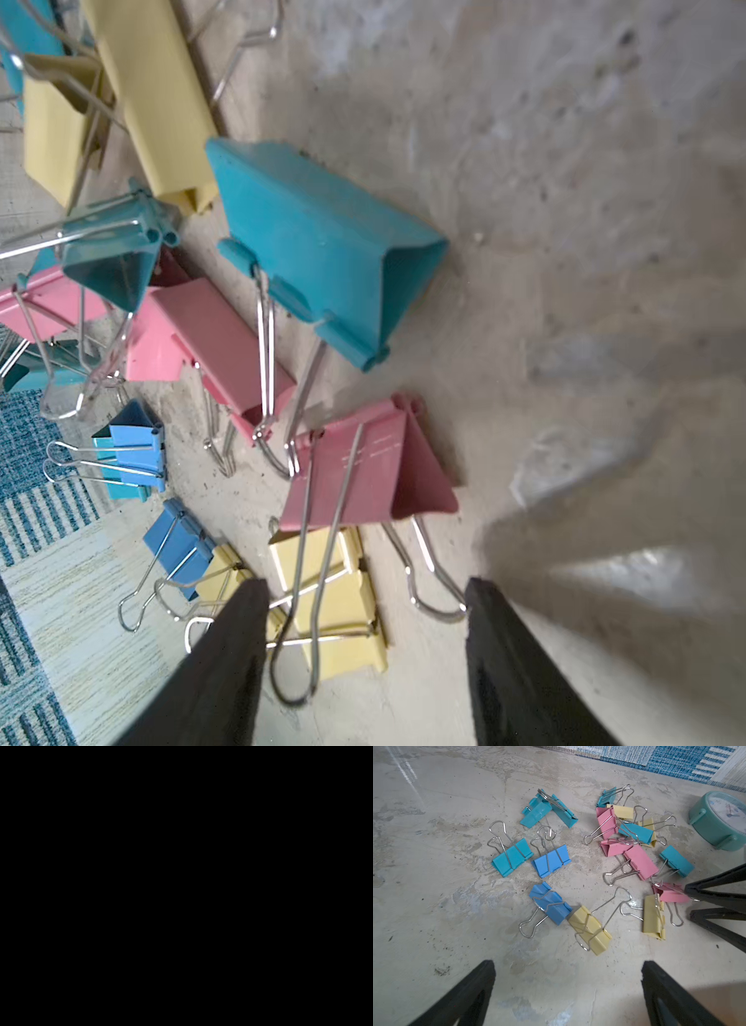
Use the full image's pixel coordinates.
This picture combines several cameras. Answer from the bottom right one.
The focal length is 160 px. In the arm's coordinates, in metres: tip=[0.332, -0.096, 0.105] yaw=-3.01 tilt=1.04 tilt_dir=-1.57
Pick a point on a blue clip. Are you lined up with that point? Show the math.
Blue clip: at (550, 902)
Where the gripper would land, going straight down: (553, 975)
Offset right in the picture ~ -0.009 m
Offset up in the picture ~ 0.067 m
Picture right, in the arm's axes = (cos(yaw), sin(yaw)) = (cos(-3.01), sin(-3.01)) = (-0.991, -0.131)
Picture up, in the arm's axes = (-sin(yaw), cos(yaw)) = (0.131, -0.991)
Move = offset right * picture right + offset up * picture up = -0.009 * (-0.991, -0.131) + 0.067 * (0.131, -0.991) = (0.018, -0.065) m
Target = tip + move = (0.332, -0.096) + (0.018, -0.065) = (0.350, -0.161) m
Length of the move = sqrt(0.018**2 + (-0.065)**2) = 0.067 m
Lined up (within 0.02 m)? 0.067 >= 0.02, so no
